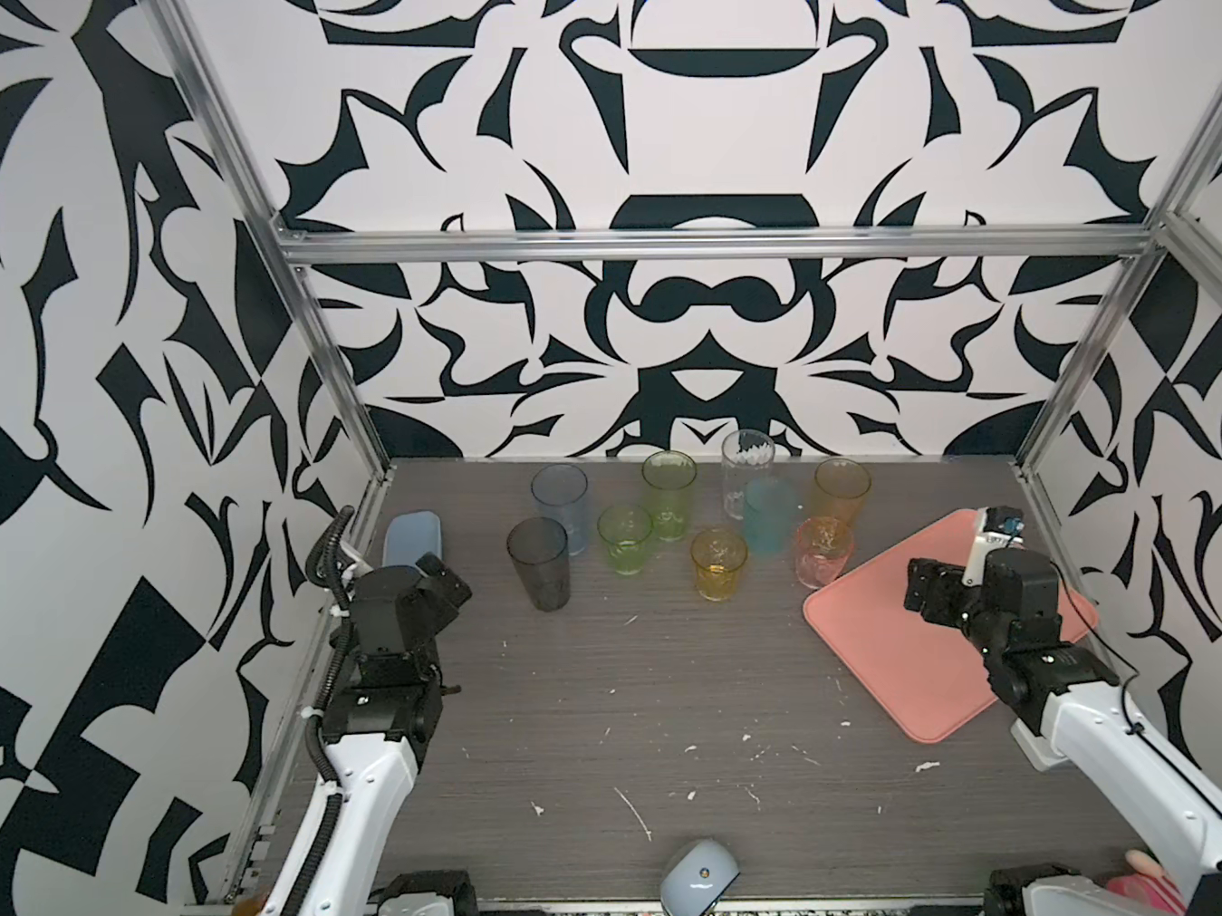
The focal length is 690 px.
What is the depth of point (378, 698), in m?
0.578
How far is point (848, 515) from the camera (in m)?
1.057
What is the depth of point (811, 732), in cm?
91.7
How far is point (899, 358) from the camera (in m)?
1.142
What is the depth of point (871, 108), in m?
0.842
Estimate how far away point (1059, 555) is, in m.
1.175
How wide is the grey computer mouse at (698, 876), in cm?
6.6
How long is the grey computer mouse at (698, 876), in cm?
9.5
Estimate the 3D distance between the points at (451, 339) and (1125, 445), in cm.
105.1
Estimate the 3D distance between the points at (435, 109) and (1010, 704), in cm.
92.8
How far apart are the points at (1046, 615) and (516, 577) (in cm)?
66.1
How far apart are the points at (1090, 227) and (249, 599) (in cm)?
126.2
